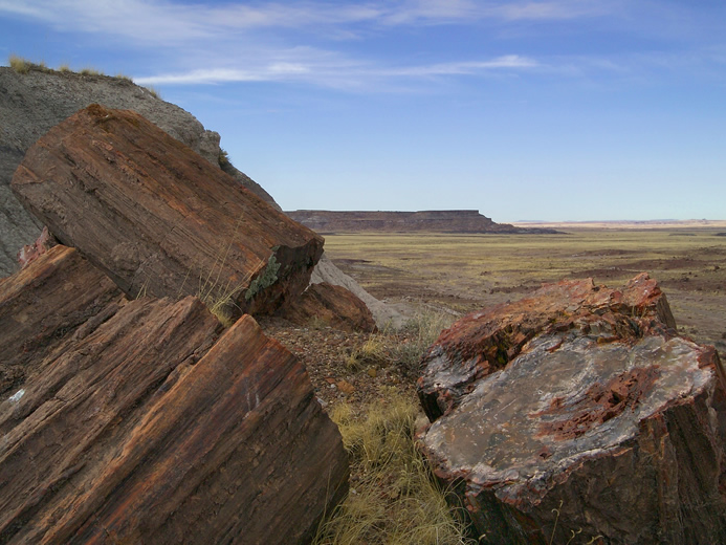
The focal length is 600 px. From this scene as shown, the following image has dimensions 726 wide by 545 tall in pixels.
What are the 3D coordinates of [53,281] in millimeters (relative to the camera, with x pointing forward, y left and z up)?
(4131, 2136, -62)

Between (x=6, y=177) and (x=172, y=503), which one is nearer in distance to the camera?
(x=172, y=503)

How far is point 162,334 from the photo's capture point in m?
3.51

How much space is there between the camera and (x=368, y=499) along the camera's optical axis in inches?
144

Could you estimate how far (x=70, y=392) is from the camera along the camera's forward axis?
10.9 feet

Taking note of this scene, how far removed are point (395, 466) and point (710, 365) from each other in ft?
6.87

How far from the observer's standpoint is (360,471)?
4180 millimetres

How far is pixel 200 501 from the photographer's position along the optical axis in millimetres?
2935

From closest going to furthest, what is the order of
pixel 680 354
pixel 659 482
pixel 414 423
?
1. pixel 659 482
2. pixel 680 354
3. pixel 414 423

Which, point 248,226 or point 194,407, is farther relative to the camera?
point 248,226

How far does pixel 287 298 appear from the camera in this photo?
7.15m

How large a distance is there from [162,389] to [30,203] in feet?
10.2

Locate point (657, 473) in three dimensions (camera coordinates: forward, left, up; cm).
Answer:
(278, -138, -94)

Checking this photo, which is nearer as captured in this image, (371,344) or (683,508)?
(683,508)

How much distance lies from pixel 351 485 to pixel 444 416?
0.79 metres

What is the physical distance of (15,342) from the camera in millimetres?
3814

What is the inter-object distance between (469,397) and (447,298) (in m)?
17.0

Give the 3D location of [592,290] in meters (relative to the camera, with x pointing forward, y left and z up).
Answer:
(4.70, -1.81, -0.15)

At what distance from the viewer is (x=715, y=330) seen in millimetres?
14345

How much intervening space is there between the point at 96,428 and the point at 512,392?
93.4 inches

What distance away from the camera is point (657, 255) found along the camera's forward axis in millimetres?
40100

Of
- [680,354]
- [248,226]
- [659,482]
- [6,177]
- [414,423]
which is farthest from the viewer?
[6,177]

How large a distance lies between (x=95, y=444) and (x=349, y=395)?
2.64 meters
